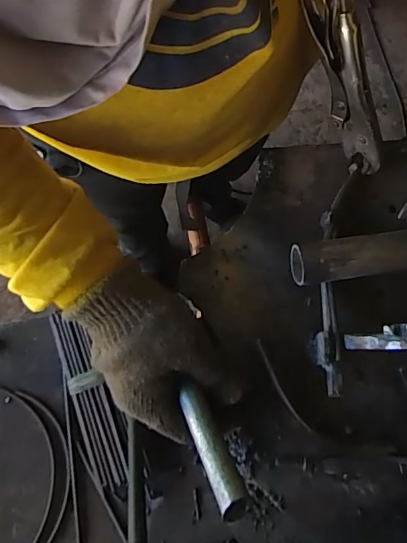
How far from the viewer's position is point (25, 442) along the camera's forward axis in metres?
0.666

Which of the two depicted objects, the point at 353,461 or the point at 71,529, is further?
the point at 71,529

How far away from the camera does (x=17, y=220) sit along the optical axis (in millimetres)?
315

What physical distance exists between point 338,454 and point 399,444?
1.91 inches

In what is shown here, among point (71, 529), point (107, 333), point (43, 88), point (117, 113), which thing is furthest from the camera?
point (71, 529)

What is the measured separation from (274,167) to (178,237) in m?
0.830

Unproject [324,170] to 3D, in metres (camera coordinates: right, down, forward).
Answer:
(0.114, -0.096, 0.403)

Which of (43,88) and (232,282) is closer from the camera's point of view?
(43,88)

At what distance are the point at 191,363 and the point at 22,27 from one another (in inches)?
9.30

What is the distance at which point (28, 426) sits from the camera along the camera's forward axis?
672 mm

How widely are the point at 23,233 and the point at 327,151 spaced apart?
0.879 feet

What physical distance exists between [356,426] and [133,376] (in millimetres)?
180

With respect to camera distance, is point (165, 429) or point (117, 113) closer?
point (117, 113)

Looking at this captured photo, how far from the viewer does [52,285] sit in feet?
1.067

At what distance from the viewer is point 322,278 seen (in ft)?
1.149

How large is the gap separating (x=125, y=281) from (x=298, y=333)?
149mm

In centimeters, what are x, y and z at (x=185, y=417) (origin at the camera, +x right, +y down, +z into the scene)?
(-1.0, 9.6, 34.4)

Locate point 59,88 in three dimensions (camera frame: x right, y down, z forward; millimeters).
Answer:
(-78, -101, 240)

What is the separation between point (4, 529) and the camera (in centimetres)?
64.4

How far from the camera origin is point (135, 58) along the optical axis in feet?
0.742

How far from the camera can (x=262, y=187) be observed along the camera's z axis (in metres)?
0.398

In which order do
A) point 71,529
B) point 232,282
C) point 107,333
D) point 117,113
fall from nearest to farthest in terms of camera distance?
point 117,113 < point 107,333 < point 232,282 < point 71,529

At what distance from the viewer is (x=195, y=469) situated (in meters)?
0.671
